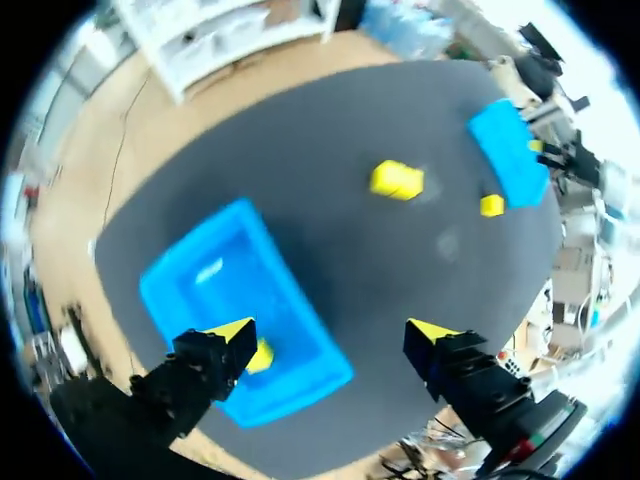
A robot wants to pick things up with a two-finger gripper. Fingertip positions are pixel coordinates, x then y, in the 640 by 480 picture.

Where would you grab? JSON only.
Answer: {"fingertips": [[385, 207], [398, 160]]}

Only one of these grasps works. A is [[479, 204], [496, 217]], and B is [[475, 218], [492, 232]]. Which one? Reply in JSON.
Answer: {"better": "A", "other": "misses"}

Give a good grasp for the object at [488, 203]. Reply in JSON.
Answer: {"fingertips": [[484, 186], [489, 227]]}

